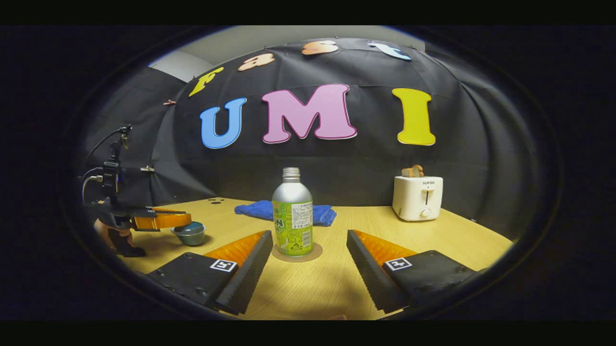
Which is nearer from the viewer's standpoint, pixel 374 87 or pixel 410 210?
pixel 410 210

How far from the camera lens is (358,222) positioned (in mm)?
429

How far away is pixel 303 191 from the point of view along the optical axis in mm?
260

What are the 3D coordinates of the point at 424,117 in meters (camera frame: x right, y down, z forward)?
(0.467, -0.258, 0.452)

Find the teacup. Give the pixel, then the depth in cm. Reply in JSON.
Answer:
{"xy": [190, 234], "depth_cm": 23.5}

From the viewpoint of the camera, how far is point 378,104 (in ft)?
1.618

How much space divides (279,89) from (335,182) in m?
0.505

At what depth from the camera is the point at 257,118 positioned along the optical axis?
0.596 meters

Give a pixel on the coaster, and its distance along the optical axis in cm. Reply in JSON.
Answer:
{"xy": [297, 259], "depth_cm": 25.3}

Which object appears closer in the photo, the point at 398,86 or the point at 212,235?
the point at 212,235

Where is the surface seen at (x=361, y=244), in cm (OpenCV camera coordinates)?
(4.7, 7.1, 11.7)

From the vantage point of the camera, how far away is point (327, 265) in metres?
0.228

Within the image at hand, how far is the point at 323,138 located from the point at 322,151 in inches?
2.22

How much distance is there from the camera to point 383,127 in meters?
0.508

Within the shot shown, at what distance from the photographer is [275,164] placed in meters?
0.623

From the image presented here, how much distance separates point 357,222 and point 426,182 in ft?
0.822

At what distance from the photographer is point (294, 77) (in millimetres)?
538

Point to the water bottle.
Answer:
(292, 213)

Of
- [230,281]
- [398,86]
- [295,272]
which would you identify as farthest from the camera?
[398,86]

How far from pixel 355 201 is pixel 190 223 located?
57.8cm
